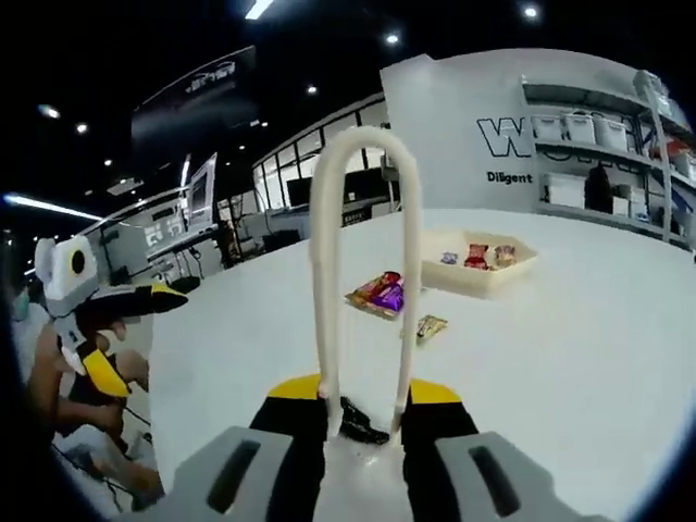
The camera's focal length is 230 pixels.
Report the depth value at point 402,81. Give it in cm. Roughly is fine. 199 centimetres
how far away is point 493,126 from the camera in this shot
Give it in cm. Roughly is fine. 174 centimetres
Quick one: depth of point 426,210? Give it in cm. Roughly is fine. 104 centimetres
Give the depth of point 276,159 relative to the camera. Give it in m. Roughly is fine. 4.71 metres
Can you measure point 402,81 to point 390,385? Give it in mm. 3063 millimetres
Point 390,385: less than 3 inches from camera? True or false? false
